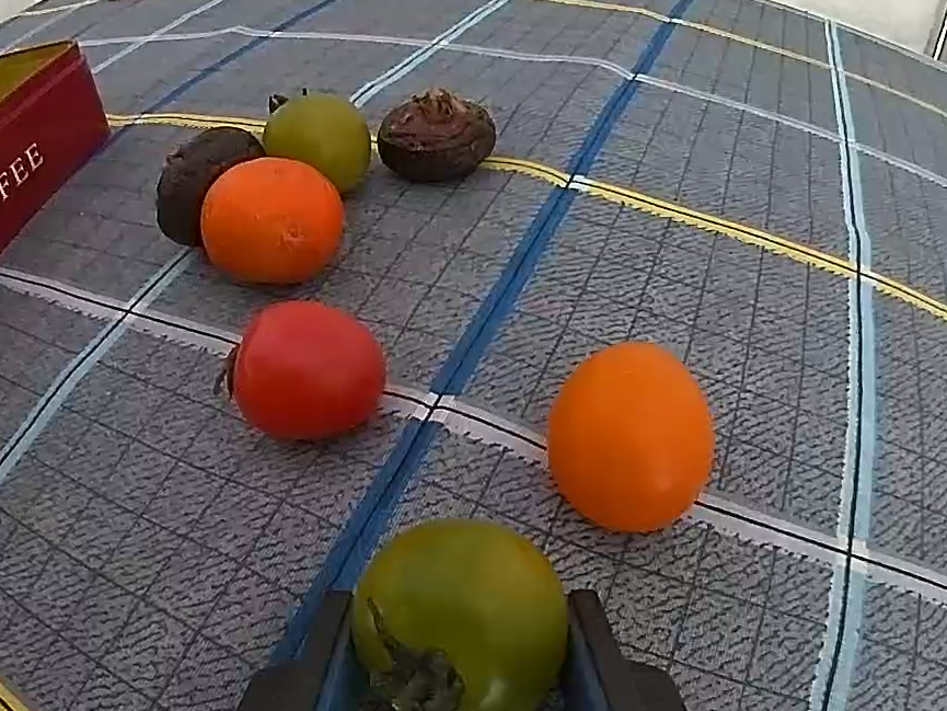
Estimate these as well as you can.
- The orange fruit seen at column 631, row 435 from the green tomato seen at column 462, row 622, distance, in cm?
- 4.9 centimeters.
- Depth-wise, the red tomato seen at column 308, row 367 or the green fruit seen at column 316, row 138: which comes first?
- The red tomato.
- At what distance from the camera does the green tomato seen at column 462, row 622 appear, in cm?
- 9.7 centimeters.
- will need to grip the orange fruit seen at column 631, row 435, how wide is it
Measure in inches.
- 1.3 inches.
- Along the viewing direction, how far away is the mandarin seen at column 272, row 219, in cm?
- 16.7 centimeters.
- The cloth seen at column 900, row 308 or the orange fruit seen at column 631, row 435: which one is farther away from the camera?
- The cloth.
